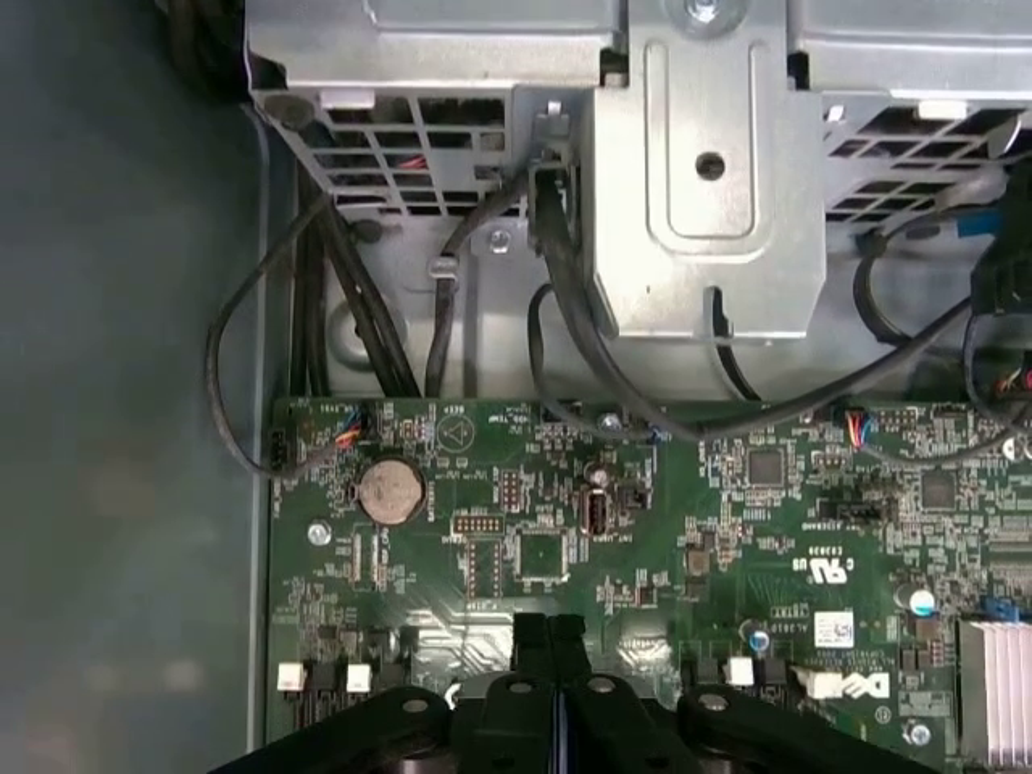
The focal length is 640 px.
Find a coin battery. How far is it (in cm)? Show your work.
Position in the image: (389, 489)
Endpoints: (367, 513), (415, 466)
Size in the image = sqrt((415 - 367)^2 + (513 - 466)^2) = 67 px
True size ≈ 2.1 cm
Depth = focal length * true size / size in the image = 640 * 2.1 / 67 = 20.1 cm
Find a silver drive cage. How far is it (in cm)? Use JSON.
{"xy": [710, 162], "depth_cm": 13.4}
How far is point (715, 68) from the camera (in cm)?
13.3
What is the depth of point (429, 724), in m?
0.100
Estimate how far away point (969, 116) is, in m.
0.146
